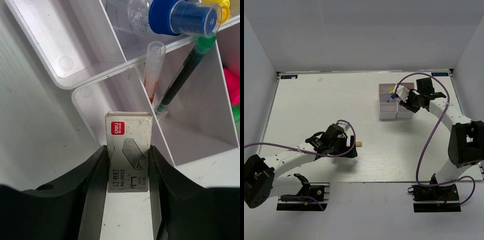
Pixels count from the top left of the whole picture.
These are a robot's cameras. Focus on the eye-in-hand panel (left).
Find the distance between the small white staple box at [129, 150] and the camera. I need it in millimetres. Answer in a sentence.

Seen from the camera, the small white staple box at [129, 150] lies at a depth of 133 mm.

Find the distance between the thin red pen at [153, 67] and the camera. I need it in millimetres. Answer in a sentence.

Seen from the camera, the thin red pen at [153, 67] lies at a depth of 130 mm.

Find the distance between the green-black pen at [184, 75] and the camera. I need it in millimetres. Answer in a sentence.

Seen from the camera, the green-black pen at [184, 75] lies at a depth of 154 mm.

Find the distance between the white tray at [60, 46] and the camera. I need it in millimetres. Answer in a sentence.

Seen from the camera, the white tray at [60, 46] lies at a depth of 194 mm.

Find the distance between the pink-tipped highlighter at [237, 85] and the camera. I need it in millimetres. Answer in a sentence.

Seen from the camera, the pink-tipped highlighter at [237, 85] lies at a depth of 179 mm.

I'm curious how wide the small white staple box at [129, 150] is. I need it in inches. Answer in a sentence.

The small white staple box at [129, 150] measures 1.0 in across.

